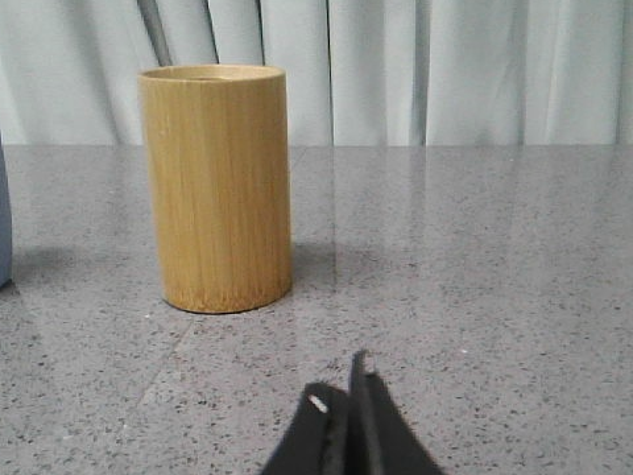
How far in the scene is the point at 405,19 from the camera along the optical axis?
0.719 meters

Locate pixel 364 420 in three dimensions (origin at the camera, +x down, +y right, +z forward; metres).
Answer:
(0.027, 0.007, 0.095)

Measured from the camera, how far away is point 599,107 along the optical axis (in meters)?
0.720

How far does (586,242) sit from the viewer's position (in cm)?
46.1

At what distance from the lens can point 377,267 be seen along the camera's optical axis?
16.93 inches

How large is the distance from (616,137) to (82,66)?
2.038 ft

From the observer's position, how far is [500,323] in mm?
349

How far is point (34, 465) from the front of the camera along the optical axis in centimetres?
25.8

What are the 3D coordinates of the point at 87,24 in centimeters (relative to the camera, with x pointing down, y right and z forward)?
(-24.4, -26.2, 76.3)

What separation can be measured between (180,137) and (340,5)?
43.5 centimetres

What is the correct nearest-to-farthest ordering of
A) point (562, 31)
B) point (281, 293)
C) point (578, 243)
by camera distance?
point (281, 293) < point (578, 243) < point (562, 31)

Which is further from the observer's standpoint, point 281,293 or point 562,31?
point 562,31

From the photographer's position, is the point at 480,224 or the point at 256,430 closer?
the point at 256,430

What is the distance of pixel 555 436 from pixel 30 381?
0.787 ft

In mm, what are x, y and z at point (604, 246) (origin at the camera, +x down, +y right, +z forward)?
(6, 201, 451)

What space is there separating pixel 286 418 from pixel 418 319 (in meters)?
0.111

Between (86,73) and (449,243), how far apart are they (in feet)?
1.700

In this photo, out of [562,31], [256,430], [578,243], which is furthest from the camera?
[562,31]

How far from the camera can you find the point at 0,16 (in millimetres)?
765

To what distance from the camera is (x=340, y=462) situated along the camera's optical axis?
0.284ft

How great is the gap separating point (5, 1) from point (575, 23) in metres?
0.630

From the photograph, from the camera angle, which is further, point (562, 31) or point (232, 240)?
point (562, 31)

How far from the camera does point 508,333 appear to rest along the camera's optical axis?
1.114ft
